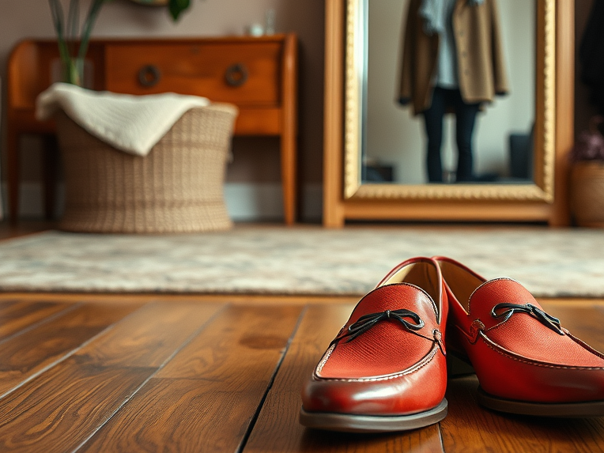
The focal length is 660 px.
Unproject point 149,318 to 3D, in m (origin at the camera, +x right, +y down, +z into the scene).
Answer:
(-0.24, 0.14, 1.03)

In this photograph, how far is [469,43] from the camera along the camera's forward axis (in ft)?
9.87

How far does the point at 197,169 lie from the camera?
2581 mm

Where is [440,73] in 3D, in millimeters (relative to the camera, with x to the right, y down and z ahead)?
(638, -705, 3033)

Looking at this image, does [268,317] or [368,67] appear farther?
[368,67]

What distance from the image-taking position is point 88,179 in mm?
2518

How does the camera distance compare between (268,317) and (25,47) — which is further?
(25,47)

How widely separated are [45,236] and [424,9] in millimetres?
1891

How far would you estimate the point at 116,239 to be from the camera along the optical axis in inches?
89.4

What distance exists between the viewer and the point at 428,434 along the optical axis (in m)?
0.56

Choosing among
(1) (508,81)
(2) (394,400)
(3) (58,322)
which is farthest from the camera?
(1) (508,81)

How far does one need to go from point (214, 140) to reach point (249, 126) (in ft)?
1.52

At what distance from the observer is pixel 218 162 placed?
2.71 m

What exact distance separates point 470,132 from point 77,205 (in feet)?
5.80

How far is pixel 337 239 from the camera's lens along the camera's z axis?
2262mm

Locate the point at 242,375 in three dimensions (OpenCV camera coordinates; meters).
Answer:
(-0.07, 0.17, 0.74)

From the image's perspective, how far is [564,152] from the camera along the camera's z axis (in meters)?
2.96

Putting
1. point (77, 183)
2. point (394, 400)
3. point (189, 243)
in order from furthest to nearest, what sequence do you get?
point (77, 183), point (189, 243), point (394, 400)

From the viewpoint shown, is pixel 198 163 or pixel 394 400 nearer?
pixel 394 400

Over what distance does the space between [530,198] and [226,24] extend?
179cm

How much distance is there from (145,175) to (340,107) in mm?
1001

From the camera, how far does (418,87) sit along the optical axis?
308 cm

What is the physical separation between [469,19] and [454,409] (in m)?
2.69
